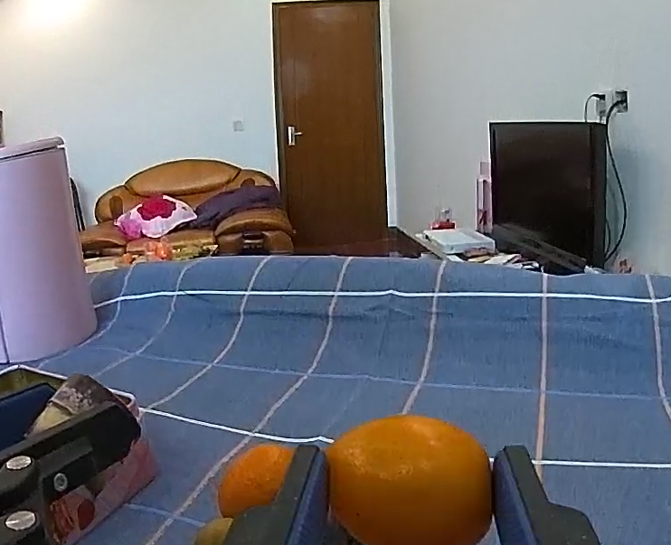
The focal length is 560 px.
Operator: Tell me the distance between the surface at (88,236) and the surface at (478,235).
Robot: ~2.51 m.
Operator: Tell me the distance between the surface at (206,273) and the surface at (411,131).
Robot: ~3.57 m.
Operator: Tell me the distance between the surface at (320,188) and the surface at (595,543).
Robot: ~4.47 m.
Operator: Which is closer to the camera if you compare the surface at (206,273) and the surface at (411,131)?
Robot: The surface at (206,273).
